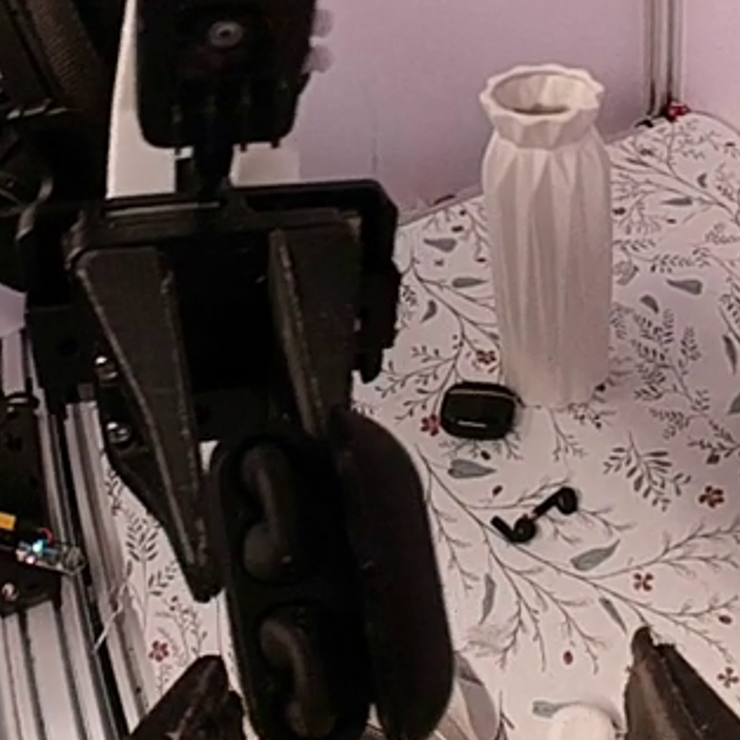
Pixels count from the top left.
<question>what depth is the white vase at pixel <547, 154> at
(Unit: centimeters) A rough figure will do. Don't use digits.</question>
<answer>Forty-five centimetres</answer>
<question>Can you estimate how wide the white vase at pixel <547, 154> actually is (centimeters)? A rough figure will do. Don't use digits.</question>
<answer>Seven centimetres</answer>
